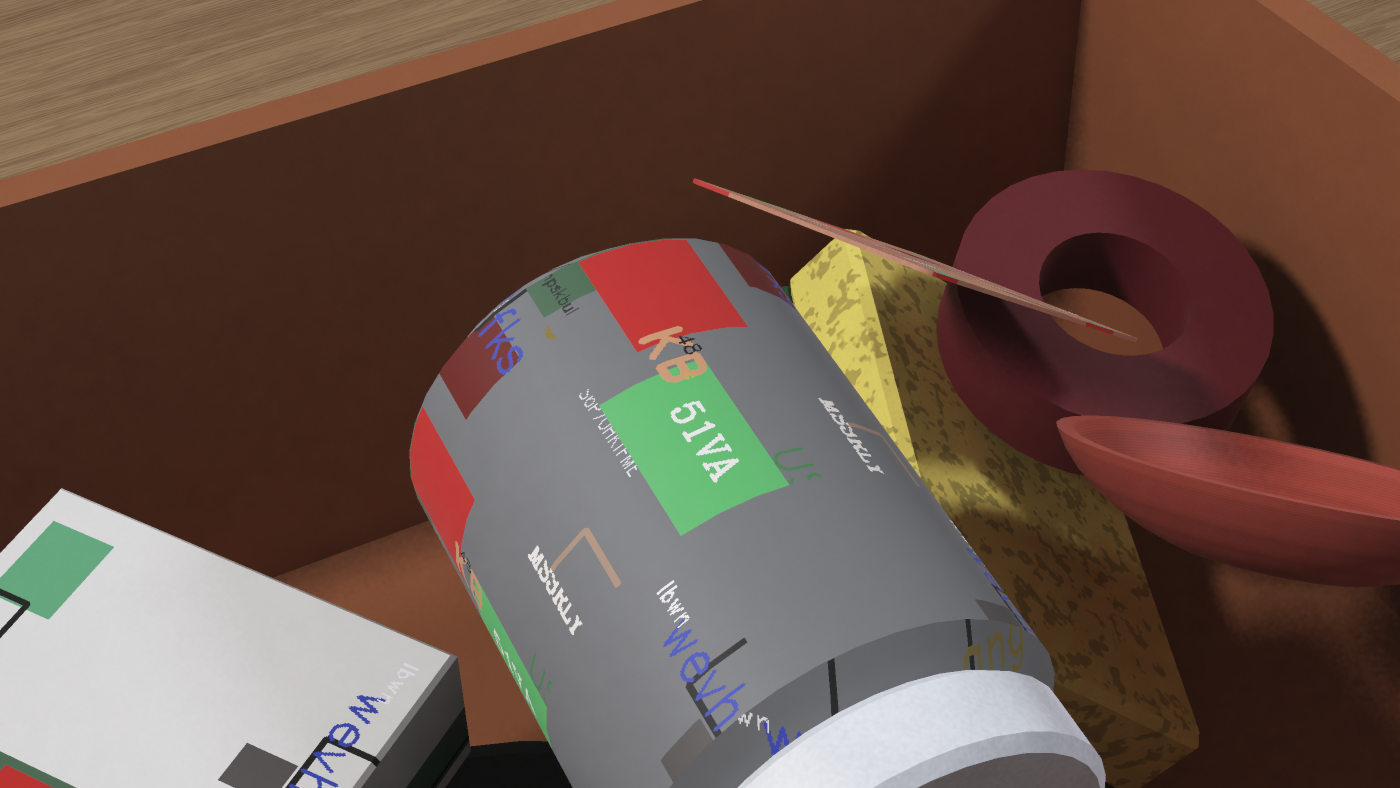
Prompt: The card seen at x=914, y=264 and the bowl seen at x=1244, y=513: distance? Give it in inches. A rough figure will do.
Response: 3 inches.

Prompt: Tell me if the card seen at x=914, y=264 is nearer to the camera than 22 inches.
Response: Yes.

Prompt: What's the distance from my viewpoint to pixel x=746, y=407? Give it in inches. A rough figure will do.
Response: 13 inches.

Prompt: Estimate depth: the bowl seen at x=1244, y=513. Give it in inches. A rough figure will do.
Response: 15 inches.

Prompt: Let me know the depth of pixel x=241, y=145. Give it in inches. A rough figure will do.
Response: 18 inches.

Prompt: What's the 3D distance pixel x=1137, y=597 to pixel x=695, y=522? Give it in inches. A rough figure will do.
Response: 7 inches.

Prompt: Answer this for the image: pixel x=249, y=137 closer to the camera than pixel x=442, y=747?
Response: No.

